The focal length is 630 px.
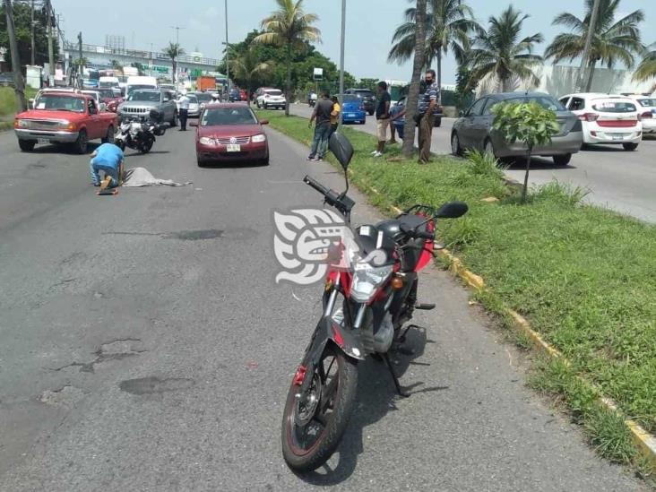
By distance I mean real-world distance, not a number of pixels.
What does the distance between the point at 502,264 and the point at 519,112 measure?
2.62 m

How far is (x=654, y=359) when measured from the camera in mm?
3945

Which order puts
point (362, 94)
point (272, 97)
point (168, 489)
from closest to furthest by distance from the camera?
point (168, 489), point (362, 94), point (272, 97)

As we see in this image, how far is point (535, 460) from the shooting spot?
3422 mm

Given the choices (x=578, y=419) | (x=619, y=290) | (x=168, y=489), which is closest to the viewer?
(x=168, y=489)

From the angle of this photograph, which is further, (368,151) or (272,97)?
(272,97)

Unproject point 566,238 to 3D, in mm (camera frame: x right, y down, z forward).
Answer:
(2575, -77, 6773)

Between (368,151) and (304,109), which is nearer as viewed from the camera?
(368,151)

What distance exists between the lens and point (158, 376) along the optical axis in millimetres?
4316

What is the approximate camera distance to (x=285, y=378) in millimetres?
4324

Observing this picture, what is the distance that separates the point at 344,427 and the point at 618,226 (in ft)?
18.0

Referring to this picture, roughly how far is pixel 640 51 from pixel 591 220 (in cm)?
3952

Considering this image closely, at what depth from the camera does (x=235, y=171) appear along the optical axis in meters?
15.1

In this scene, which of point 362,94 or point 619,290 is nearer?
point 619,290

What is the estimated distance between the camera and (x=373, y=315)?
145 inches

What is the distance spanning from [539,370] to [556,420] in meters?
0.61

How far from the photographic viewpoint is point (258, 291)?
614cm

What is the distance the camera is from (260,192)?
12.0m

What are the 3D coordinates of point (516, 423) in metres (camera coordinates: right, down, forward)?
(1.14, 1.07, 3.80)

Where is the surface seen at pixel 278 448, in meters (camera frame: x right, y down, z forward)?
(-0.28, 1.12, 3.49)

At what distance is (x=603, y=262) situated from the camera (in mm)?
5840

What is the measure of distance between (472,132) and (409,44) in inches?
1597

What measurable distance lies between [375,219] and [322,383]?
6521mm
